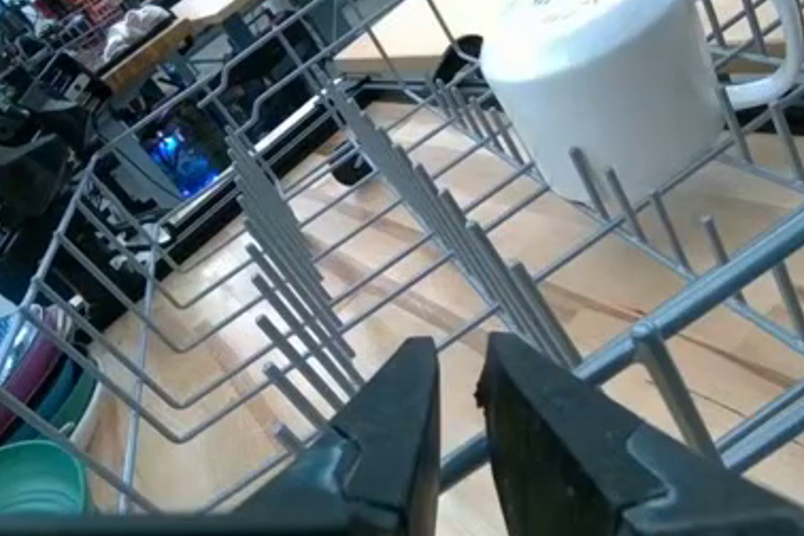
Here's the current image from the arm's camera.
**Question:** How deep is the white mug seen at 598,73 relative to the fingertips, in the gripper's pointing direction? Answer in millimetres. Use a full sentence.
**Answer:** In the pointing direction, the distance still to close between the jaws and the white mug seen at 598,73 is 209 millimetres.

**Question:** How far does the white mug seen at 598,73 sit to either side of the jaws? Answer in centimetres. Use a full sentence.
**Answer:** Seen from the wrist camera, the white mug seen at 598,73 is offset from the fingertips by 7 centimetres to the right.

